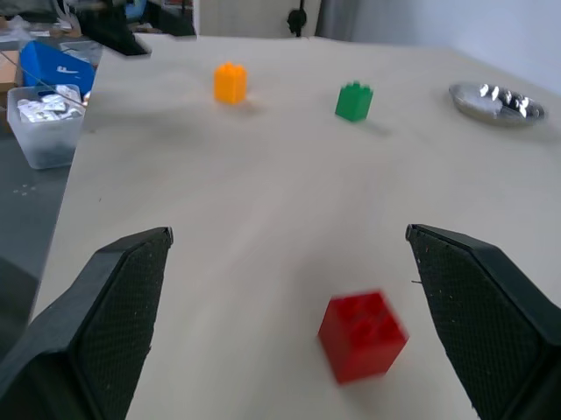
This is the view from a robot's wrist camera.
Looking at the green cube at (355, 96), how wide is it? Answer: Maybe 41 mm.
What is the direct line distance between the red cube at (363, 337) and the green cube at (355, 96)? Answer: 335 mm or so.
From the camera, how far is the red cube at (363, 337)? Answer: Roughly 171 mm.
